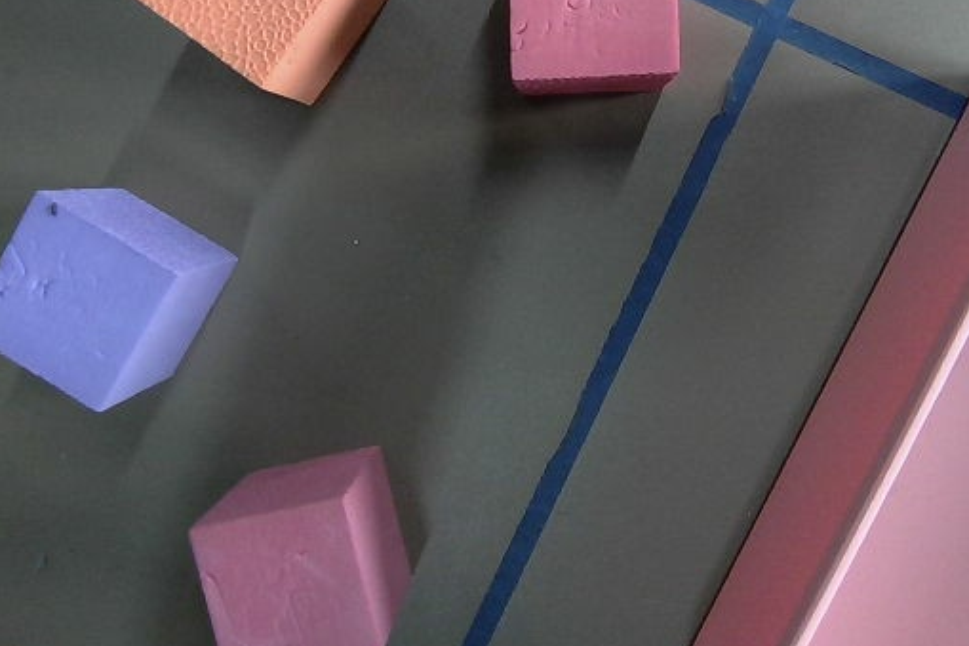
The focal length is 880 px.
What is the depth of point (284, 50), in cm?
31.4
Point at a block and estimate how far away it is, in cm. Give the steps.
Pixel: (99, 292)
Edge pixels: (9, 241), (187, 345)
Size in pixels = √((187 - 9)² + (345 - 241)²) = 206 px
Actual size ≈ 7.8 cm
Distance from the camera = focal length · actual size / size in pixels = 880 · 7.8 / 206 = 33.3 cm
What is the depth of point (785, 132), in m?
0.37
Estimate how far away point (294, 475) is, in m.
0.36
